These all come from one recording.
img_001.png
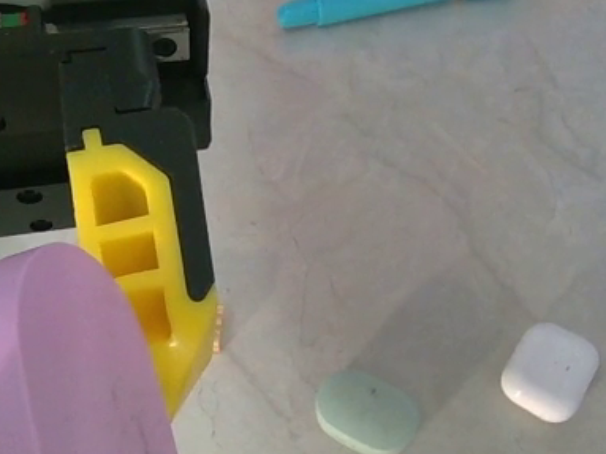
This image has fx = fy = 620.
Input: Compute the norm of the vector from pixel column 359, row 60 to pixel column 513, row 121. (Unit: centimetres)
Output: ~14.0 cm.
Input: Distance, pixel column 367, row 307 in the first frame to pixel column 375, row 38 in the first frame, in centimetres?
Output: ~28.1 cm.
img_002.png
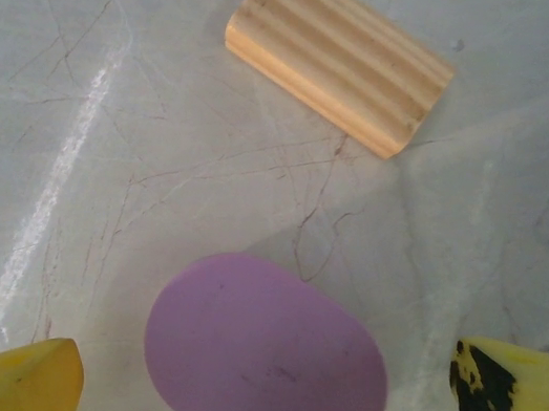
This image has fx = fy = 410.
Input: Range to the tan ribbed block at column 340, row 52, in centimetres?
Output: ~11.4 cm.
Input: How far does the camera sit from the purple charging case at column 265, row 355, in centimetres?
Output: ~9.6 cm.
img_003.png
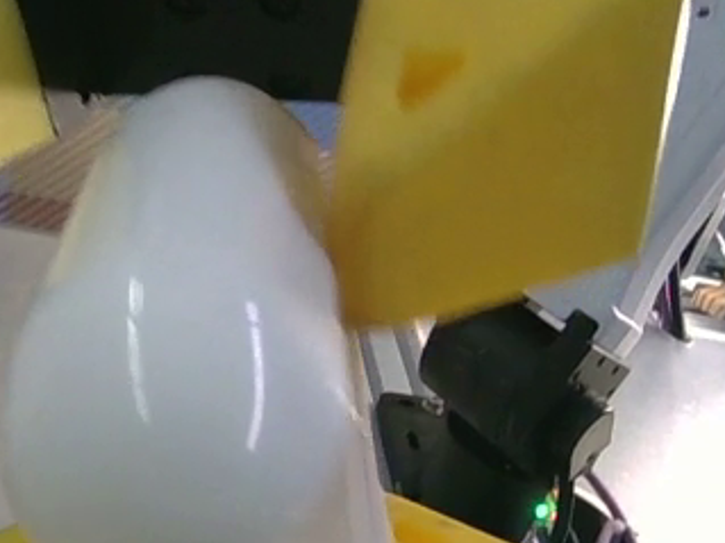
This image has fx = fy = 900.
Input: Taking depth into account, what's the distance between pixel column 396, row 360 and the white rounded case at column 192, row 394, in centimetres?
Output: ~59.5 cm.
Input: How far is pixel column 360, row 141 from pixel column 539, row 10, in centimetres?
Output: ~1.7 cm.
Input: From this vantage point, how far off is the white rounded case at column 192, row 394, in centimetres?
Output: ~5.0 cm.
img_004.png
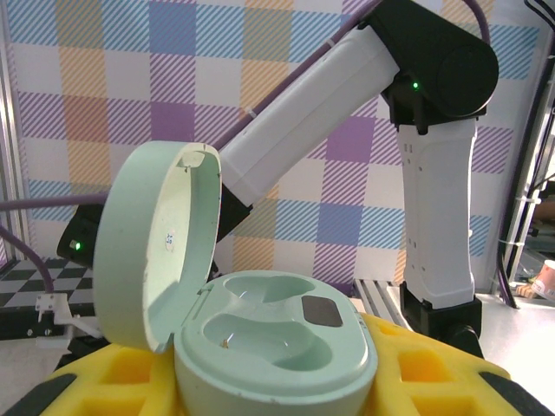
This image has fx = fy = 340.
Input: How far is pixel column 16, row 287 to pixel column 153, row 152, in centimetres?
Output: ~61.3 cm.
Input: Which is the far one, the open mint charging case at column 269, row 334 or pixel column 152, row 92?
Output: Pixel column 152, row 92.
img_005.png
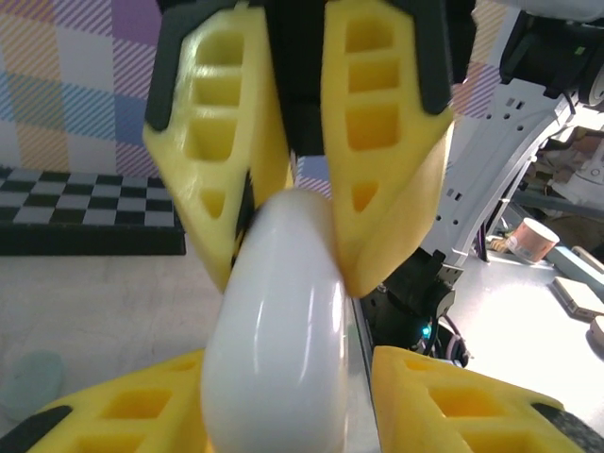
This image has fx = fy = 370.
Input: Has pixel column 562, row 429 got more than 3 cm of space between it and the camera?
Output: Yes.
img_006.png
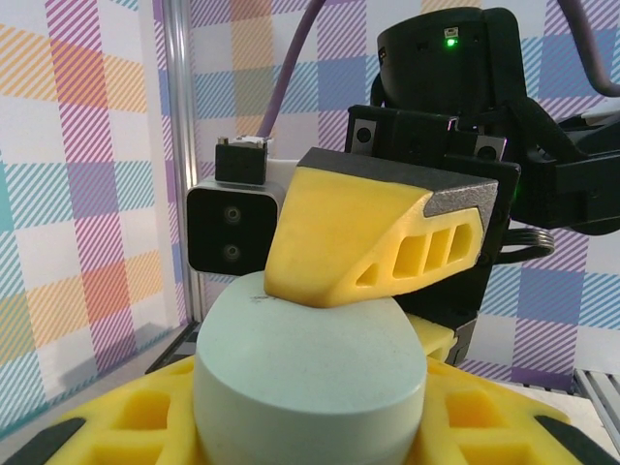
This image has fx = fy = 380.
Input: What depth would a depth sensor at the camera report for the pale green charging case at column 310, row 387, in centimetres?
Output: ~5.0 cm.
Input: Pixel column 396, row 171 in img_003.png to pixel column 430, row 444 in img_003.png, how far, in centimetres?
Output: ~50.0 cm.
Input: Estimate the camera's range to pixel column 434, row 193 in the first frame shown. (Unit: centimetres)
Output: ~48.4 cm.
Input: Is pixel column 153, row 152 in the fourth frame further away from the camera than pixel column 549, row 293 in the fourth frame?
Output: No.
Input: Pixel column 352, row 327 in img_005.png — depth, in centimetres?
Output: ~49.7 cm.
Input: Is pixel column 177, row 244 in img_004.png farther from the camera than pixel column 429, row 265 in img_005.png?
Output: No.
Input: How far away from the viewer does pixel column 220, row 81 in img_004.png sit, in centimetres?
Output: ~64.9 cm.
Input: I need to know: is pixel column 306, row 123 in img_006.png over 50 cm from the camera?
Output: Yes.
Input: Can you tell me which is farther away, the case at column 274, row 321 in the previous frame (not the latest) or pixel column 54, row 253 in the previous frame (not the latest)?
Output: Pixel column 54, row 253 in the previous frame (not the latest).
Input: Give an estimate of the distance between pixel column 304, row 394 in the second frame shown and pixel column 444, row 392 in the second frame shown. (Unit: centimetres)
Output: ~5.2 cm.
